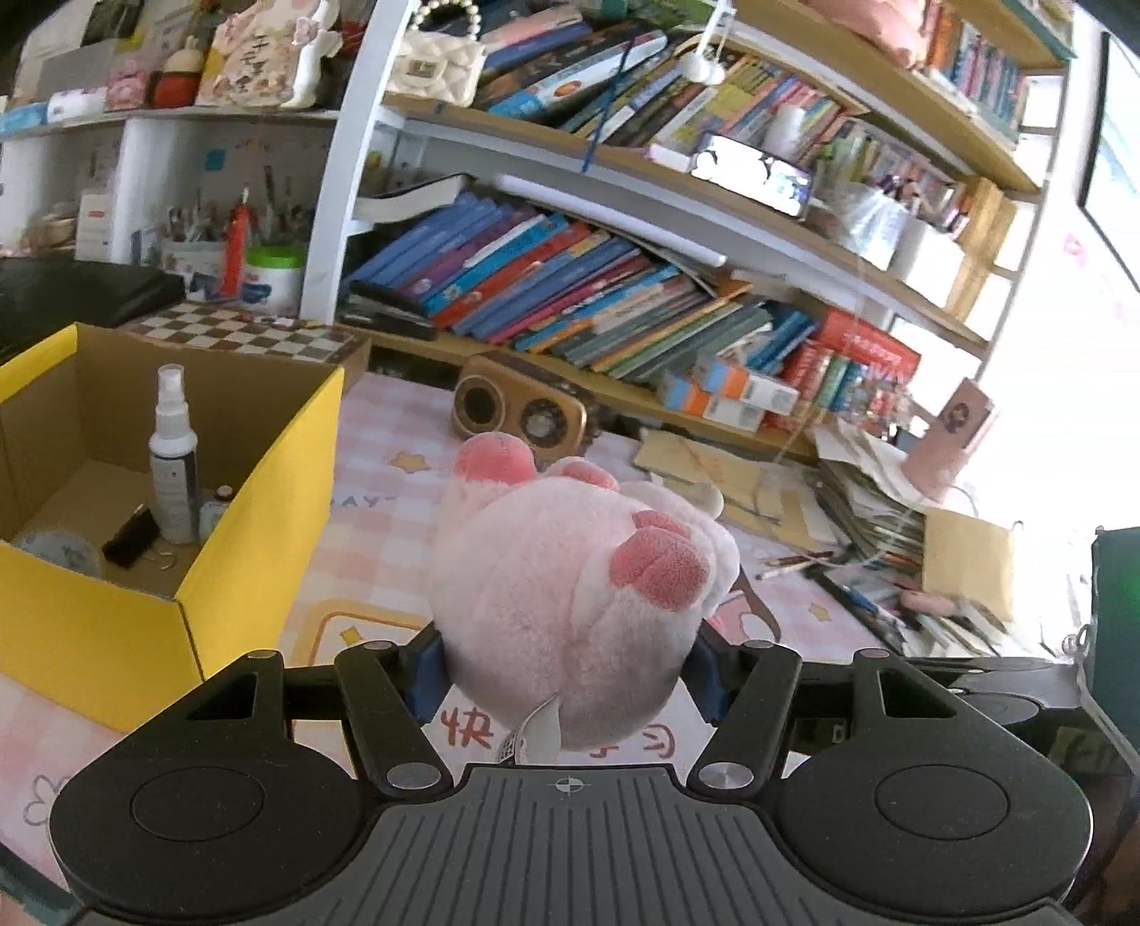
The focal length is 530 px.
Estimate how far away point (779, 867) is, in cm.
4.3
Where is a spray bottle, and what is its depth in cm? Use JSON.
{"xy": [174, 464], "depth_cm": 25.1}
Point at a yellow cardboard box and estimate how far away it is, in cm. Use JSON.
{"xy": [234, 563], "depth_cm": 17.8}
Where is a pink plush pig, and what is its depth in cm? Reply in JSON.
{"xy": [571, 606], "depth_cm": 10.6}
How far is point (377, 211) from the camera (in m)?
0.536
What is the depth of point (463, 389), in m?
0.495
